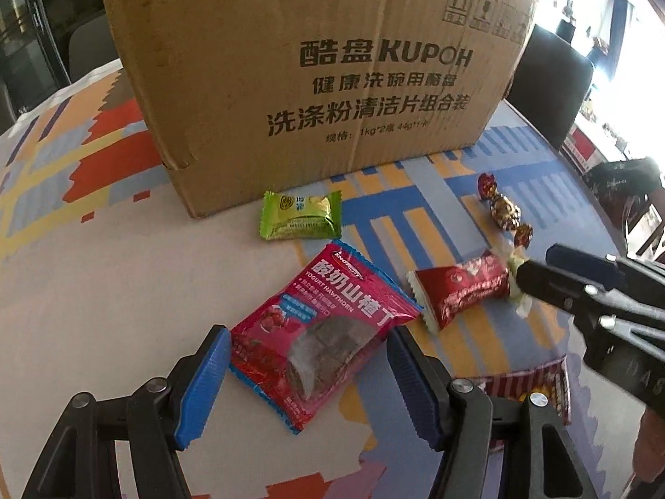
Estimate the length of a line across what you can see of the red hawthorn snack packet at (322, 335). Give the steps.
Actual size ≈ 4.9 cm
Opposite edges: (280, 292), (357, 371)
Size in the image = √((357 - 280)² + (371 - 292)²) = 110 px
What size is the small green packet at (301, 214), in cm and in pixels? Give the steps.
Actual size ≈ 4.3 cm
Opposite edges: (260, 215), (341, 214)
Size in the image = √((341 - 260)² + (215 - 214)²) = 81 px
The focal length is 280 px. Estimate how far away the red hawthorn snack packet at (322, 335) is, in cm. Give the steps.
Depth = focal length × actual size / size in the image = 280 × 4.9 / 110 = 12.5 cm
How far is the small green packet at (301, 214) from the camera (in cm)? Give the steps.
Depth = focal length × actual size / size in the image = 280 × 4.3 / 81 = 14.9 cm
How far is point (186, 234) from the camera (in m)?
0.15
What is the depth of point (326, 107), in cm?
12.1
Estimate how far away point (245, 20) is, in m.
0.07
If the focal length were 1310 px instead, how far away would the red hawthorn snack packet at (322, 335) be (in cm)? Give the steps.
Depth = focal length × actual size / size in the image = 1310 × 4.9 / 110 = 58.4 cm
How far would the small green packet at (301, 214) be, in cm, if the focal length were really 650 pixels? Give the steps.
Depth = focal length × actual size / size in the image = 650 × 4.3 / 81 = 34.5 cm
